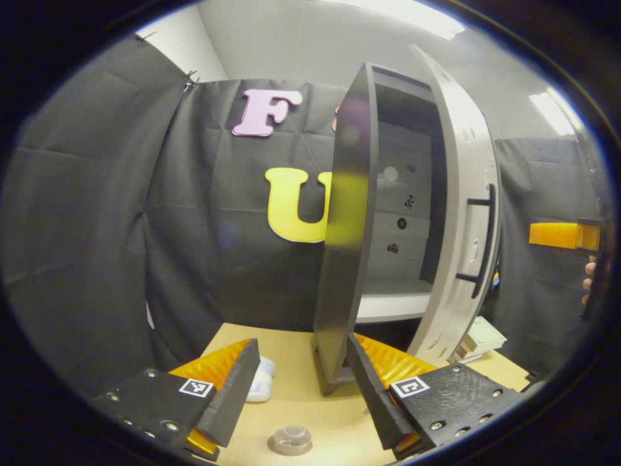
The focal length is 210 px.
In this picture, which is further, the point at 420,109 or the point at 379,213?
the point at 379,213

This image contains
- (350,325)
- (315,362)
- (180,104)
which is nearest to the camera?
(350,325)

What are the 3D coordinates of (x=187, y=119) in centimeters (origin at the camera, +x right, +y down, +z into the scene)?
(-57.7, -61.8, 70.7)

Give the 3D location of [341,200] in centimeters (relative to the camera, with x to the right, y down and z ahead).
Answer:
(7.7, -9.1, 49.4)

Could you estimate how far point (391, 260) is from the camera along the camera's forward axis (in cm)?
66.9

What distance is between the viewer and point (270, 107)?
30.24 inches

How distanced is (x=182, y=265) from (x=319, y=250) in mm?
575

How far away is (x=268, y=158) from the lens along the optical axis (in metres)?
0.775

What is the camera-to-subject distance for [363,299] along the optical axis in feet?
1.544

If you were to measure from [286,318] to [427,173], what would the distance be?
2.874 feet

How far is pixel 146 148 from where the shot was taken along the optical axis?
0.590 m

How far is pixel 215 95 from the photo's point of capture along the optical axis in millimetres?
729

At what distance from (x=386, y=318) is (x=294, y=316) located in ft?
1.735

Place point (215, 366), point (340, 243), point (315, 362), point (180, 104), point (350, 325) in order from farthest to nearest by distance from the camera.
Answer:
1. point (180, 104)
2. point (315, 362)
3. point (340, 243)
4. point (350, 325)
5. point (215, 366)

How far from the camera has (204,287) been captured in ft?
2.500

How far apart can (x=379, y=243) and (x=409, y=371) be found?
0.600 m

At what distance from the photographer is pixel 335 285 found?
1.582ft

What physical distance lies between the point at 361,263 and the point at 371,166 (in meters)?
0.191

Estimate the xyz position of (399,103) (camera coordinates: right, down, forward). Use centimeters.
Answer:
(24.4, -39.7, 41.4)

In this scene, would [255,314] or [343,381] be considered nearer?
[343,381]

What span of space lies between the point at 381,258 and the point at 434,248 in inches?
7.94

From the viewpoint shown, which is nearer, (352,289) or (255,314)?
(352,289)

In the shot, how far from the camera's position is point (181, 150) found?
2.329ft
